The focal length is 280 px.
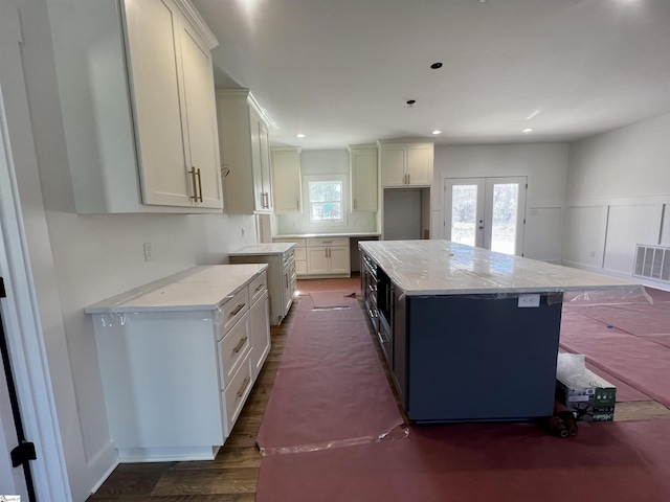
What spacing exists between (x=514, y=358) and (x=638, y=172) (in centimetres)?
511

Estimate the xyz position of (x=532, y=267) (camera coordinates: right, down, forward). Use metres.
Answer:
(1.40, 0.12, 1.98)

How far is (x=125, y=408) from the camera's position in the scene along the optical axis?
1.43m

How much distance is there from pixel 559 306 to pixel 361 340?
1688 mm

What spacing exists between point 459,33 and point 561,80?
1623mm

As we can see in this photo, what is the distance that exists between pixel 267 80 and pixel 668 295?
5.93m

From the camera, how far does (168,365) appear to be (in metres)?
1.41

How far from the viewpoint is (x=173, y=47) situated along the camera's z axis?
1.60m

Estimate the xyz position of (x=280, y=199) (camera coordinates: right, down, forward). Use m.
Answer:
(-1.09, -1.03, 5.53)

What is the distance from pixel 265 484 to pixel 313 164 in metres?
5.36

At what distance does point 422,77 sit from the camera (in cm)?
275

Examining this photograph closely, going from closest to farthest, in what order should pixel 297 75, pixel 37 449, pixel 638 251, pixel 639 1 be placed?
1. pixel 37 449
2. pixel 639 1
3. pixel 297 75
4. pixel 638 251

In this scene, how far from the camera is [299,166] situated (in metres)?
5.62

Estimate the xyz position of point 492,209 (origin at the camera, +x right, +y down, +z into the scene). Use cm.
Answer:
(331, -87, 584)

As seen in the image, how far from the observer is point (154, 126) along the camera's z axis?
1.41 metres

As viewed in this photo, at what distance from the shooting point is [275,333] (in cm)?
304

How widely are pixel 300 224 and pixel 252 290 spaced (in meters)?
4.04

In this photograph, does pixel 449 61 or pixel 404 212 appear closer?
pixel 449 61

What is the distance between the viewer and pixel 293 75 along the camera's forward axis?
269 cm

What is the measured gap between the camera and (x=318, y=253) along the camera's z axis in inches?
212

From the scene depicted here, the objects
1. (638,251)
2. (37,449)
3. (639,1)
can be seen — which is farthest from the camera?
(638,251)

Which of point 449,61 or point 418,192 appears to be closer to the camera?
point 449,61

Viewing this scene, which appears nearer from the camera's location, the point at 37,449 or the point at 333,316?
the point at 37,449
